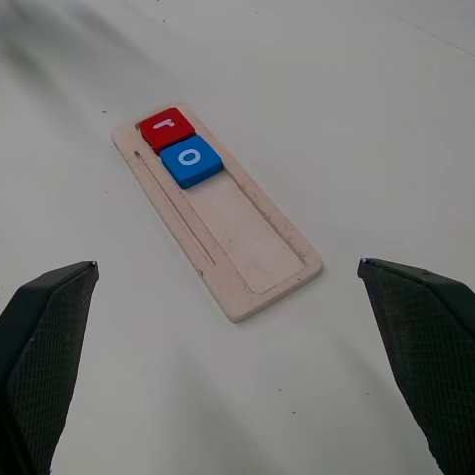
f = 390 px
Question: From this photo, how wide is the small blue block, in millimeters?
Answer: The physical width of the small blue block comes out to 32 millimeters.

